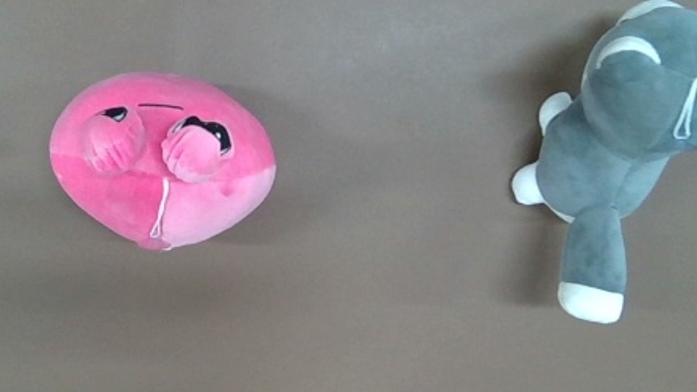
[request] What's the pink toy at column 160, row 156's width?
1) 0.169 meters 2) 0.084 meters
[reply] 1
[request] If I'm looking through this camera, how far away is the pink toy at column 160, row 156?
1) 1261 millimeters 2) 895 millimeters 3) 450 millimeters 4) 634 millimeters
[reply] 3
